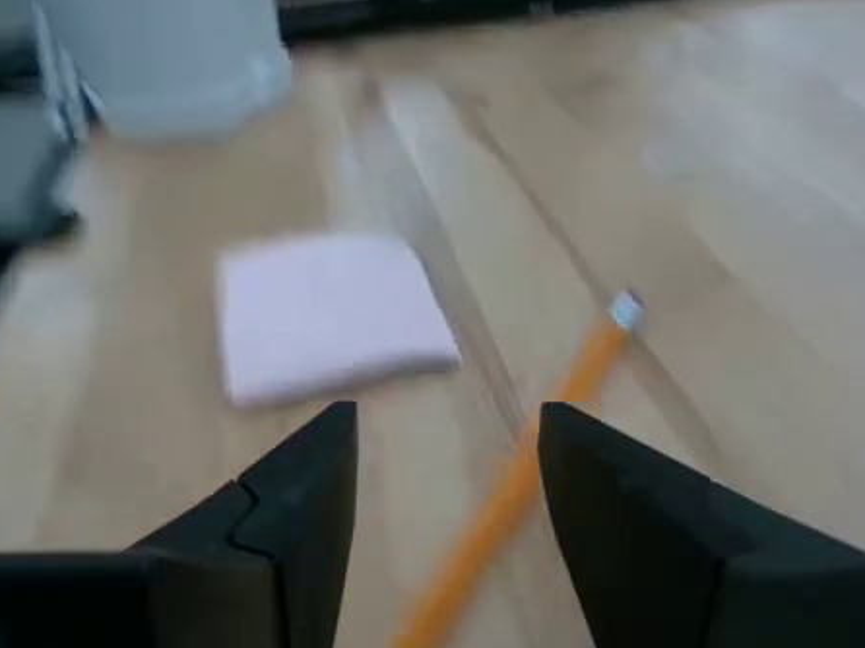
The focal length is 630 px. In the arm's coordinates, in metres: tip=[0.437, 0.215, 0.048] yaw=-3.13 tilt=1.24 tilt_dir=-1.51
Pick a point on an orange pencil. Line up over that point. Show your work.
Orange pencil: pixel (419, 639)
Spot straight below the gripper: (462, 586)
Offset right in the picture ≈ -0.010 m
Offset up in the picture ≈ -0.012 m
Picture right, in the arm's axes = (cos(yaw), sin(yaw)) = (cos(-3.13), sin(-3.13)) = (-1.000, -0.012)
Picture up, in the arm's axes = (-sin(yaw), cos(yaw)) = (0.012, -1.000)
Move = offset right × picture right + offset up × picture up = -0.010 × (-1.000, -0.012) + (-0.012) × (0.012, -1.000) = (0.010, 0.012) m
Goal = tip + move = (0.437, 0.215) + (0.010, 0.012) = (0.447, 0.227) m
Distance to move = √(0.010² + 0.012²) = 0.016 m
Lined up already (within 0.02 m)? 0.016 < 0.02, so yes
